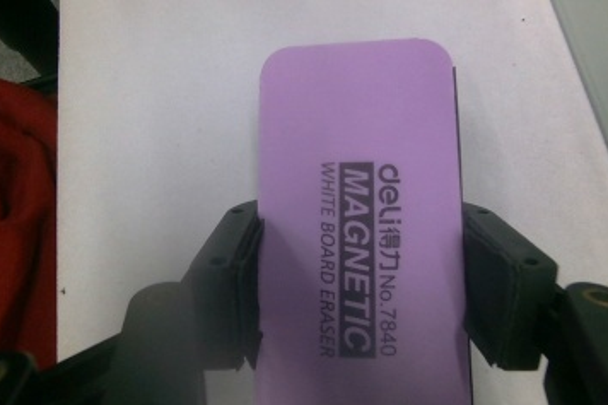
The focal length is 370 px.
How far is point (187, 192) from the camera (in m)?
0.13
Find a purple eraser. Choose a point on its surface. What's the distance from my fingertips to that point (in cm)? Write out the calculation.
Where the fingertips would meet: pixel (351, 226), depth ≈ 11.2 cm
Purple eraser: pixel (364, 349), depth ≈ 7.5 cm
Ahead = object depth - fingertip depth = 7.5 - 11.2 = -3.7 cm
Right of the fingertips ≈ 0.0 cm
Down from the fingertips ≈ 2.3 cm
Straight-line distance = sqrt(ahead^2 + right^2 + down^2) = sqrt((-3.7)^2 + 0.0^2 + 2.3^2) = 4.4 cm
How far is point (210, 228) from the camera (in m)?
0.12
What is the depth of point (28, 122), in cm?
25.1
